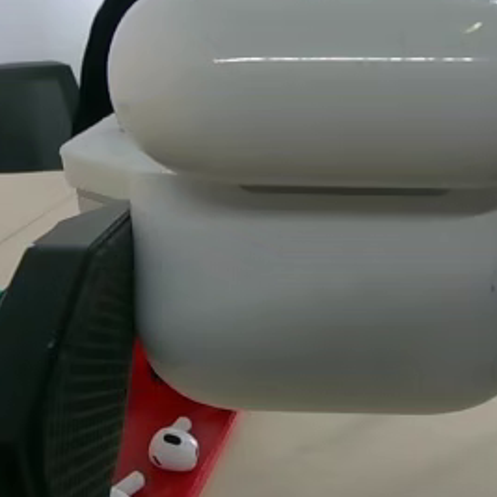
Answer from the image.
With the gripper opened to 2.9 cm, will the earbud at <172, 449> fit between the fingers?
yes

Estimate the camera's range to the earbud at <172, 449>. Use cm. Reply in plain English.
Depth: 28.2 cm.

